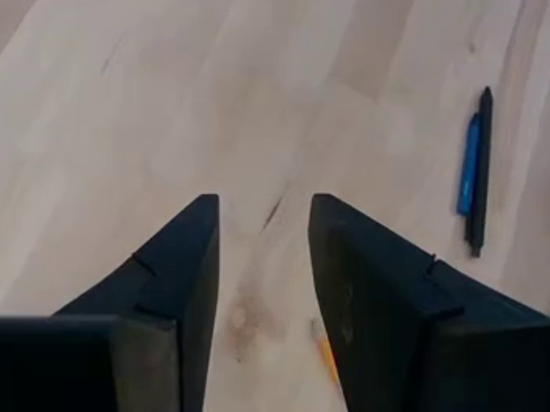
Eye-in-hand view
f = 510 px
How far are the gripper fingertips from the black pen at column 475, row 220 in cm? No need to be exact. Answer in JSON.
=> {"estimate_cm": 35}
